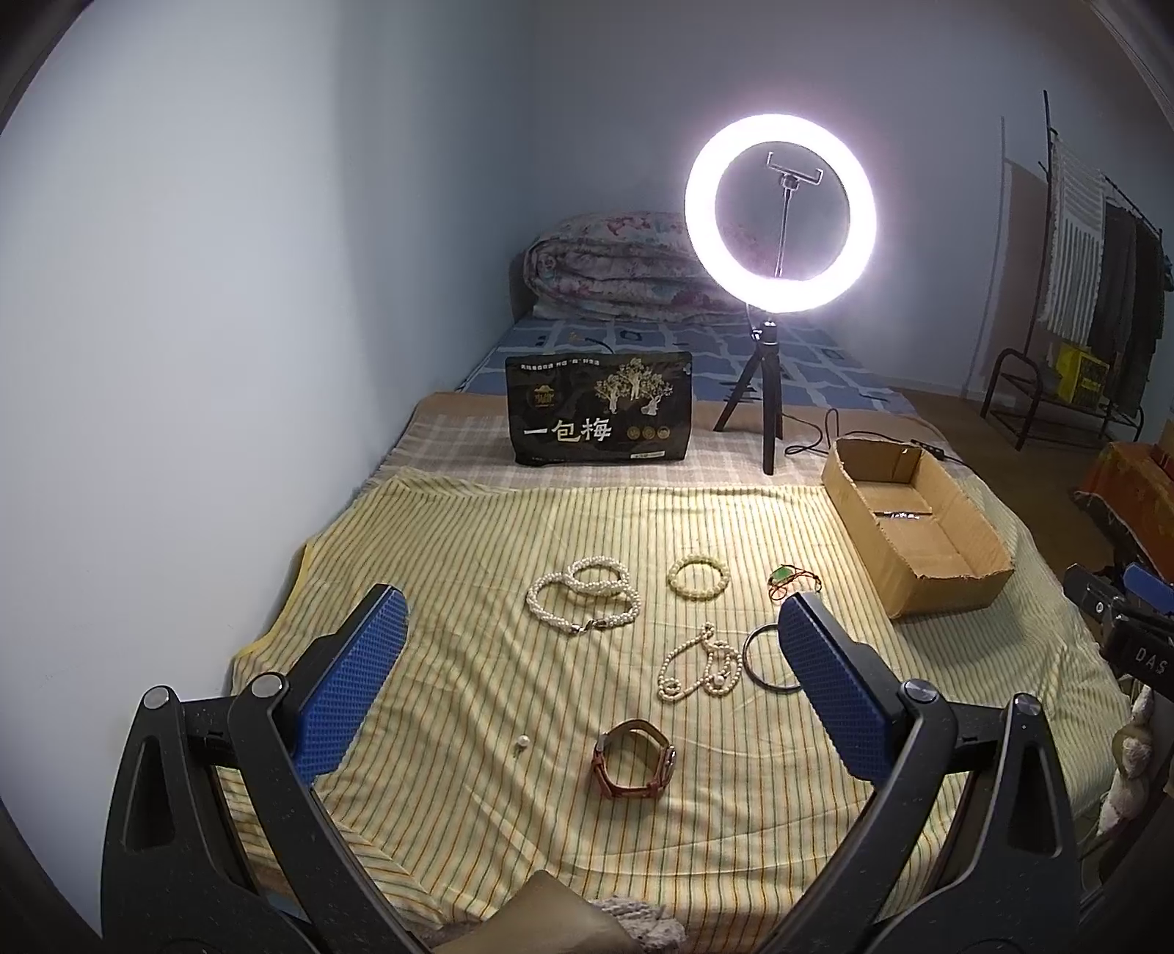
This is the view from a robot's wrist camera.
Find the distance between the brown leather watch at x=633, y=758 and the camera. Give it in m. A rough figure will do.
The brown leather watch at x=633, y=758 sits about 0.28 m away.
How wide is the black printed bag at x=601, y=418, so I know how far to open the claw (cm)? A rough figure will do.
15 cm, roughly.
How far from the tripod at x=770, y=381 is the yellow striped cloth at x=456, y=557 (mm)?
I get 460 mm.
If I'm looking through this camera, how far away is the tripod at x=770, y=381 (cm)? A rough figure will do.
Close to 58 cm.
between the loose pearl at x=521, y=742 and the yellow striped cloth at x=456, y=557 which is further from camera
It would be the yellow striped cloth.
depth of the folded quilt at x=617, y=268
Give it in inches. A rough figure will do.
I'd estimate 49 in.
